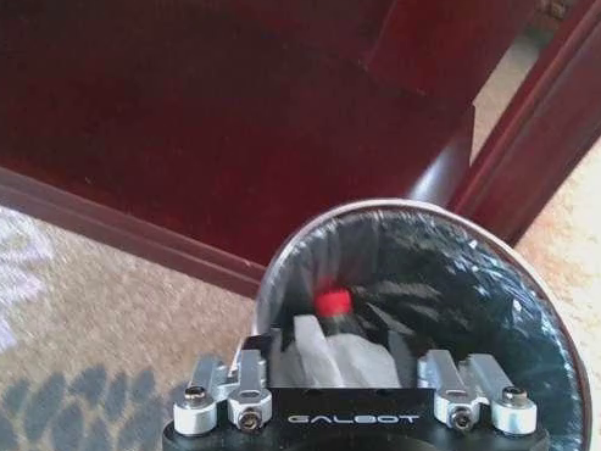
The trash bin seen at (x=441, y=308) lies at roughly 41.9 cm from the camera.
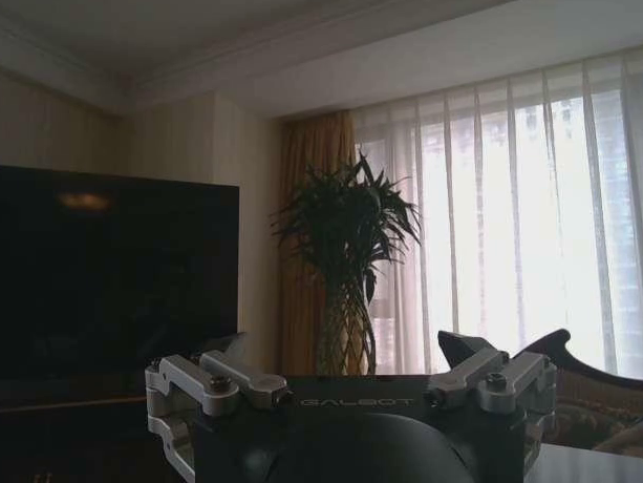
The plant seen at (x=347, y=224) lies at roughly 191.1 cm from the camera.
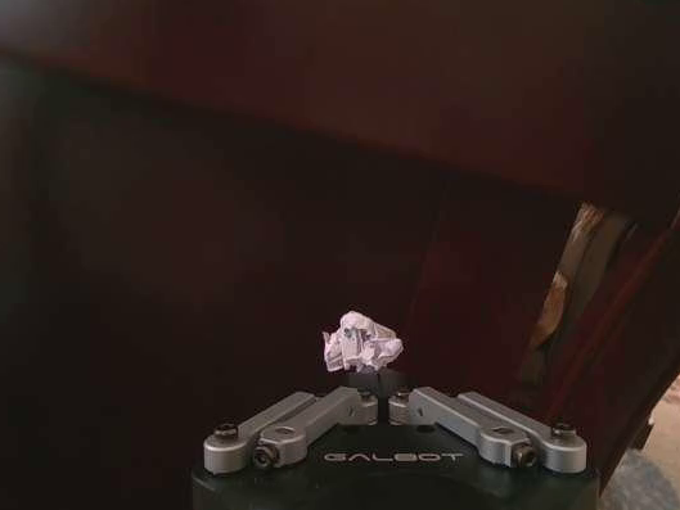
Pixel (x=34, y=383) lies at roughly 57.9 cm from the camera.
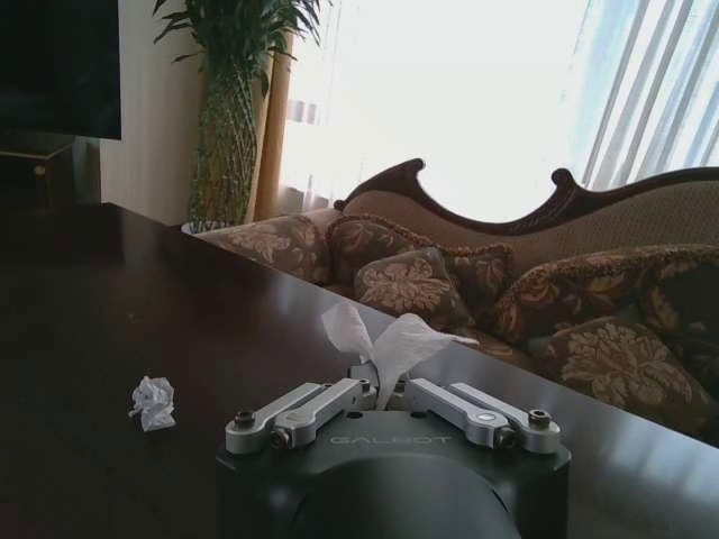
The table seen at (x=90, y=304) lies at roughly 49.2 cm from the camera.
